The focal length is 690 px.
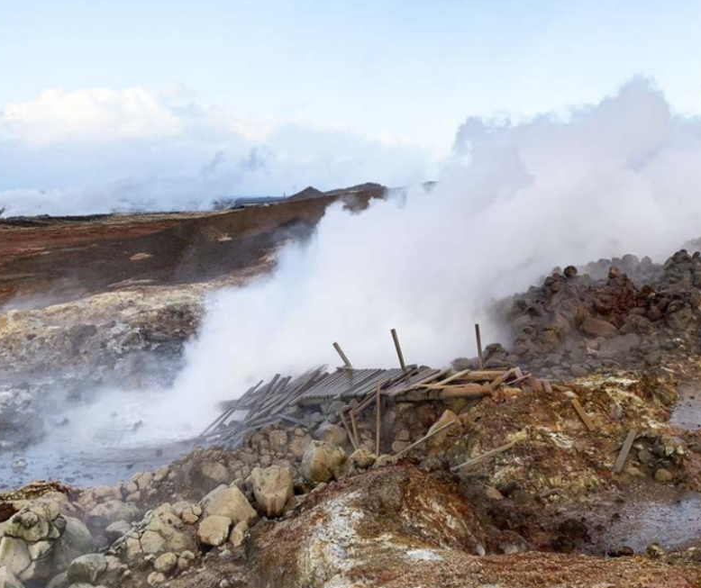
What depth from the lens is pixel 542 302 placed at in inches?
430

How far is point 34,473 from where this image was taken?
8.58 meters

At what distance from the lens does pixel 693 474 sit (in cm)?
657

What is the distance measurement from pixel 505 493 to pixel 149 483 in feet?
12.2

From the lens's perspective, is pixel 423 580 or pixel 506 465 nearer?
pixel 423 580

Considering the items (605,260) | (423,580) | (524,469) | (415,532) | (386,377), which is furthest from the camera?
(605,260)

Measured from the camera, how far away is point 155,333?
14.5 meters

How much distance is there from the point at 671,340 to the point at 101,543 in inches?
317

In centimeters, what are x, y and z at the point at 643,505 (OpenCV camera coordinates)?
(271, 196, 629)

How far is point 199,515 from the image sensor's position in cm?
612

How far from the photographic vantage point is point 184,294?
56.4 ft

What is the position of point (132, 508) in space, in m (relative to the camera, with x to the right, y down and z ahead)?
(-2.17, 2.13, 6.87)

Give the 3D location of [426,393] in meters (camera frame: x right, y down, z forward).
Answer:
(0.88, 1.15, 7.96)

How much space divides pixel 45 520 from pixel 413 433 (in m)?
3.93

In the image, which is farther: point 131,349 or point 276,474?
point 131,349

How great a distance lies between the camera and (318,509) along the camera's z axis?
5744 mm

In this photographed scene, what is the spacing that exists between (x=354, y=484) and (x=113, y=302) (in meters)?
11.7

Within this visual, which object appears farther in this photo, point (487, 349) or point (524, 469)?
point (487, 349)

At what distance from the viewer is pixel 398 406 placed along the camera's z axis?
319 inches

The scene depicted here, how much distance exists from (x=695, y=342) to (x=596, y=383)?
8.31ft

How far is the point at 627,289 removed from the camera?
11262mm

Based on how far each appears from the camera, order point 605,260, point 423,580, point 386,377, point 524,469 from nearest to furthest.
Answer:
point 423,580 → point 524,469 → point 386,377 → point 605,260

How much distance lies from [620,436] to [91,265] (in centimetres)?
1762
